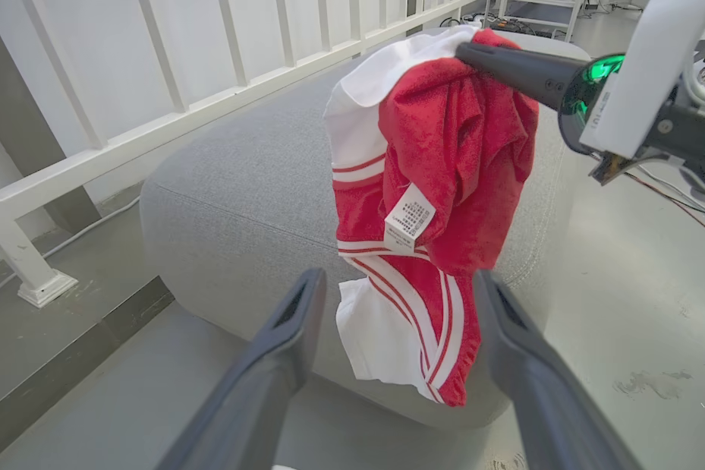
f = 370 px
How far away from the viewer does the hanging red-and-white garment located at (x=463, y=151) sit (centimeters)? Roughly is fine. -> about 22 cm
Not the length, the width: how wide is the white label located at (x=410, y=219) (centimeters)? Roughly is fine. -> about 2 cm
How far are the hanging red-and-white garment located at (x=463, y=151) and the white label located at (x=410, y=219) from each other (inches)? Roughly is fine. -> about 2 in
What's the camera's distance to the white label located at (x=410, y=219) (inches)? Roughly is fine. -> about 9 in
